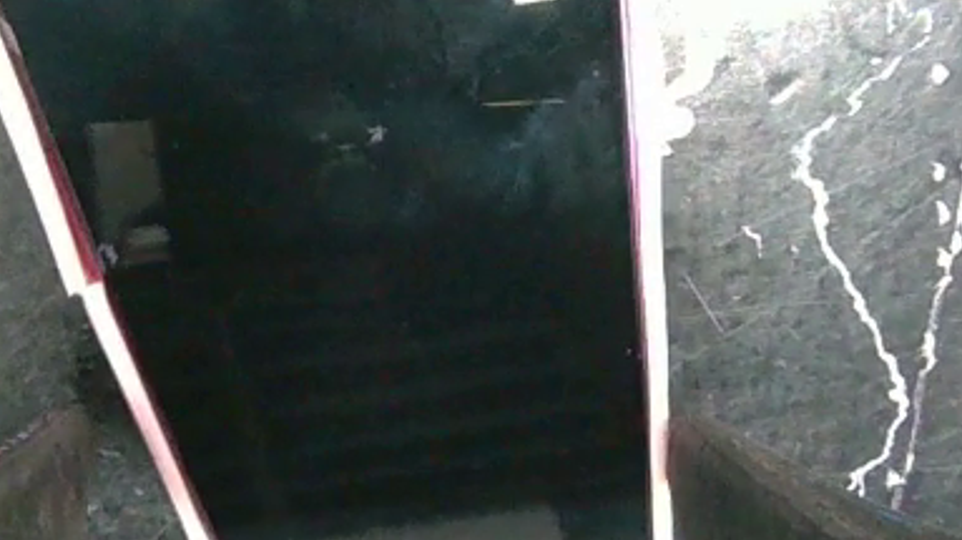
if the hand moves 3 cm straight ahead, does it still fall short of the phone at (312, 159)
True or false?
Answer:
False
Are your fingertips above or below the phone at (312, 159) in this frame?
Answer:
Below
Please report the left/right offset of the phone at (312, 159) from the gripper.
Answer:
Left by 0.8 cm
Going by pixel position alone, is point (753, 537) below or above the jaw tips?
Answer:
Below
